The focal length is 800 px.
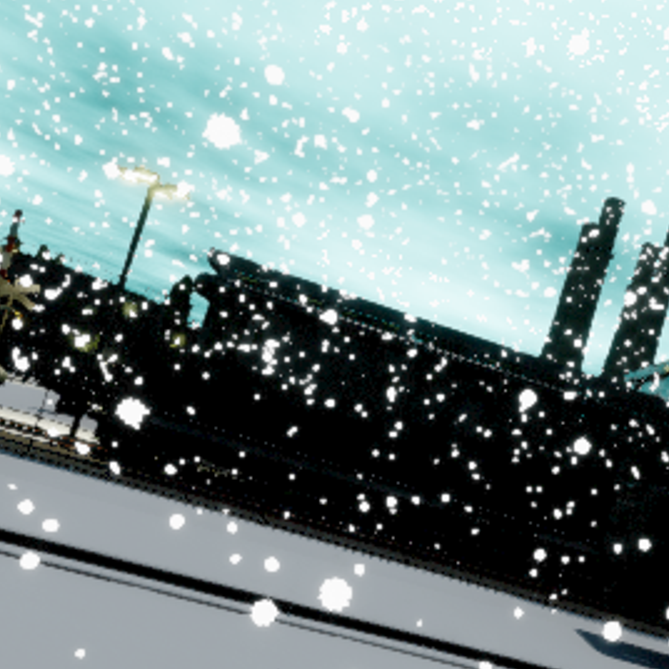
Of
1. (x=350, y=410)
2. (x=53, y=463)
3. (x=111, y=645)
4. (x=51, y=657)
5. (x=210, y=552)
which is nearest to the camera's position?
(x=51, y=657)

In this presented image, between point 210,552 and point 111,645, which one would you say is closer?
point 111,645

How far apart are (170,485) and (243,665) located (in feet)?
47.3

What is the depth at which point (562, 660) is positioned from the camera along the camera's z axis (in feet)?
43.6

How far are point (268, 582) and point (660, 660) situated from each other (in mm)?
9276

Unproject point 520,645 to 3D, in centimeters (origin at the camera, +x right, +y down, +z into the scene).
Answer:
(339, 576, 1370)

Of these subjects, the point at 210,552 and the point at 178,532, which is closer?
the point at 210,552

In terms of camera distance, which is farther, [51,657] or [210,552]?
[210,552]

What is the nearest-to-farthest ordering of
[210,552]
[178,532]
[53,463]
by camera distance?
[210,552]
[178,532]
[53,463]

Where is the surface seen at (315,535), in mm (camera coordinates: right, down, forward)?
(-437, 5759, 22458)

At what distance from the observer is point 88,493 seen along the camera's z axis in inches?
802

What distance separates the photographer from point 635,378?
6262 centimetres

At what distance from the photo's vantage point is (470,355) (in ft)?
149

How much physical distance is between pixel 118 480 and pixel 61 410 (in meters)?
28.4

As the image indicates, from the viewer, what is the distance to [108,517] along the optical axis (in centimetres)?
1603

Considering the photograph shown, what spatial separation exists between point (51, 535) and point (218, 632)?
11.5ft

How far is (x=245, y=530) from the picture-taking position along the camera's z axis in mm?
20694

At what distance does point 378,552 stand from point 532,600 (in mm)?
4661

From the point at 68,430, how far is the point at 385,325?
18108mm

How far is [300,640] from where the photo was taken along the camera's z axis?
11.3 m

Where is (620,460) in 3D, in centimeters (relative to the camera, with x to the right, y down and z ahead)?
(1373, 609, 3613)

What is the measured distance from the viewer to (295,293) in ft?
153

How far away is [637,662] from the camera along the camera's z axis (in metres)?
15.0
